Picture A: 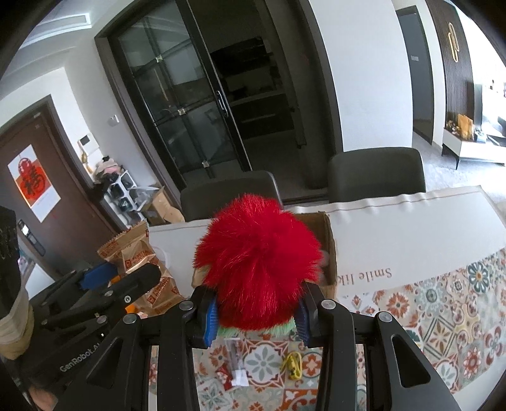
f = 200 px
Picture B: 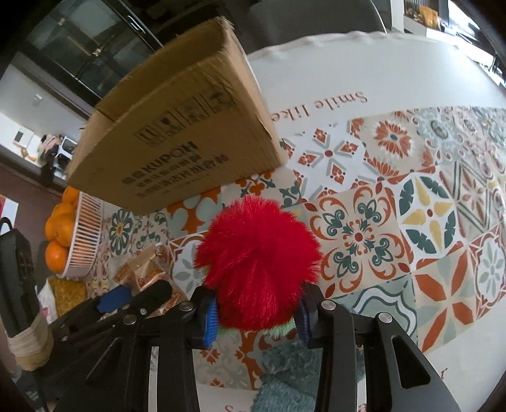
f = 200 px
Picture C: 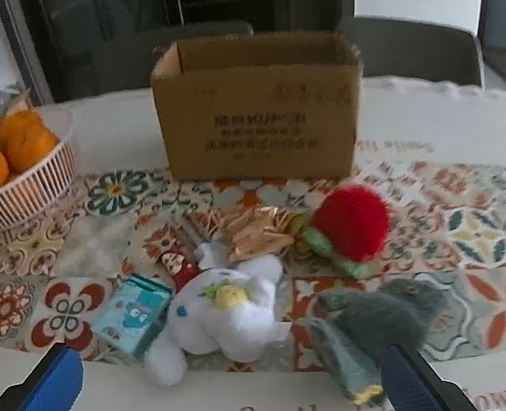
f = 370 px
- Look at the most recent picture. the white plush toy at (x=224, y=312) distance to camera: 10.4 inches
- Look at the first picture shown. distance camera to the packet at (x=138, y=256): 5.2 inches
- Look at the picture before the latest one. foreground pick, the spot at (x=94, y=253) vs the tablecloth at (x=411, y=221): the tablecloth at (x=411, y=221)
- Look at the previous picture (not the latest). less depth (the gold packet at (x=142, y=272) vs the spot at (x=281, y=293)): the spot at (x=281, y=293)
